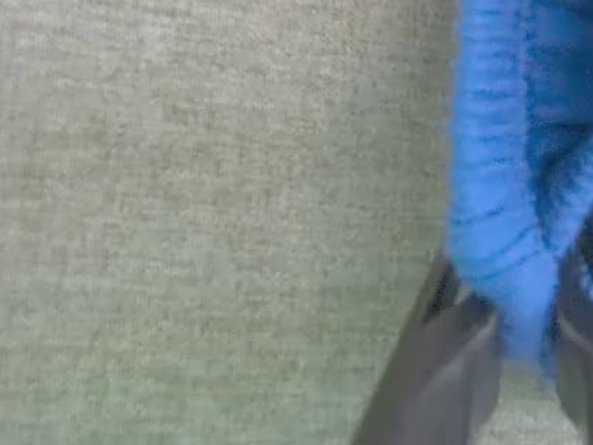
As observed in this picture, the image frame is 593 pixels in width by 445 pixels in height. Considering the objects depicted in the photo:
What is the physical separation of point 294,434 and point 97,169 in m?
0.051

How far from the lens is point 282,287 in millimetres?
120

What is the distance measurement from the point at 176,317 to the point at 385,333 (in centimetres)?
3.2

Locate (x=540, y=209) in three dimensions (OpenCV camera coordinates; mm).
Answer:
(33, -2, 93)

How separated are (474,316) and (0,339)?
7.1cm

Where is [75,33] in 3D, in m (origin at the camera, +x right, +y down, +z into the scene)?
(-0.034, -0.030, 0.122)

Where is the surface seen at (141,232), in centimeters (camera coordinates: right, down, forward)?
(-2.3, 0.1, 12.0)

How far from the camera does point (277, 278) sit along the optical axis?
0.393 feet

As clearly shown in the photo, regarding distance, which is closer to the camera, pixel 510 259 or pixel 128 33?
pixel 510 259

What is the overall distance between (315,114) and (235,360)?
1.64 inches

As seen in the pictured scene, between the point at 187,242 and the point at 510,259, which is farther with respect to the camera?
the point at 187,242

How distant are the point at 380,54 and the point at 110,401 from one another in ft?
0.227

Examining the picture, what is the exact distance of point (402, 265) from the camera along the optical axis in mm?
121

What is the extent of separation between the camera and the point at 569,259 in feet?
0.296

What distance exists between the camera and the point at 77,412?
0.118 m

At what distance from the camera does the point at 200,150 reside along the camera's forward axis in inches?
4.76

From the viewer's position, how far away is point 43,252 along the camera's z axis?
119 millimetres

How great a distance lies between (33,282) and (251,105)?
0.041m

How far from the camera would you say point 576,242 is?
0.093m

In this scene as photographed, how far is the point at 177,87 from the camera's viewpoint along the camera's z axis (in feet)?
0.399

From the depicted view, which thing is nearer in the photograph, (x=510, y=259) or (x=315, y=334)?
(x=510, y=259)
